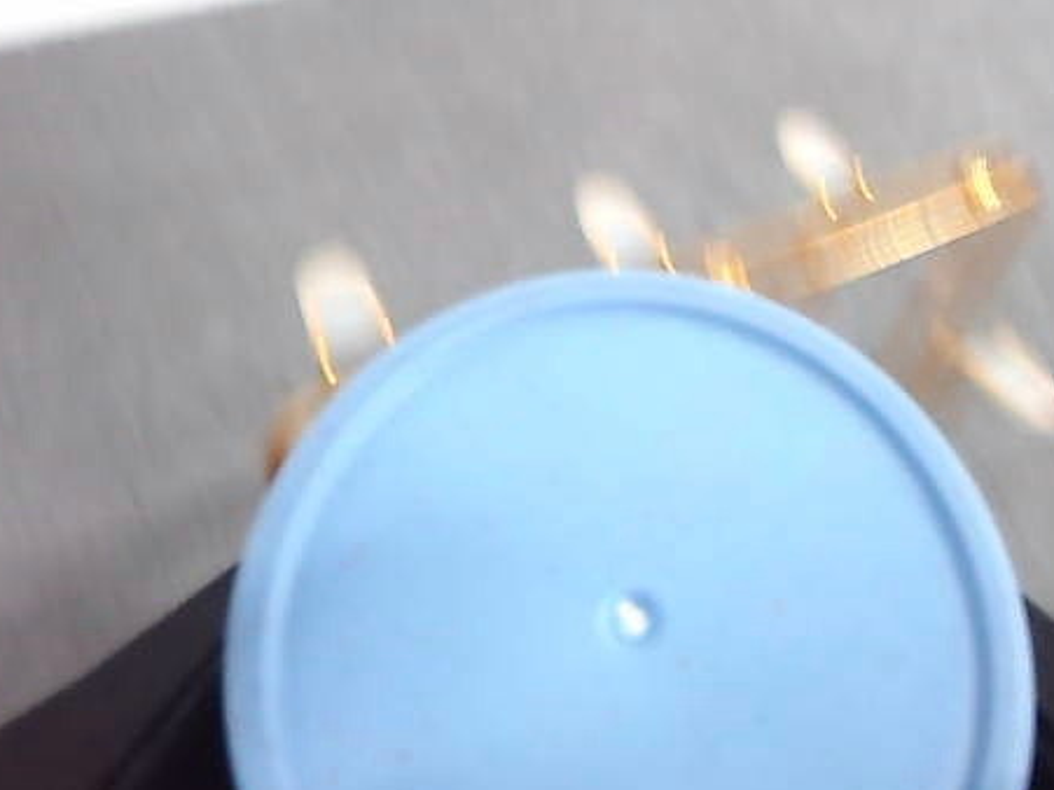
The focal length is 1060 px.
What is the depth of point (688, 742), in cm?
7.4
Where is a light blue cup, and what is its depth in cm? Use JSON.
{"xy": [622, 573], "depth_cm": 7.8}
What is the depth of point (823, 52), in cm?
63.7
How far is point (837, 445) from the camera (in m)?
0.08
